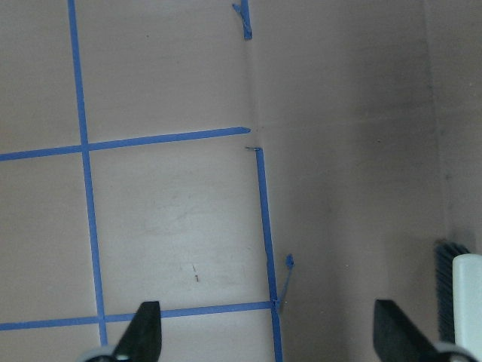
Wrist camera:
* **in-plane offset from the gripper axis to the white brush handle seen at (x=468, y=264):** right 248 mm and down 65 mm
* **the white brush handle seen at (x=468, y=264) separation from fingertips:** 352 mm
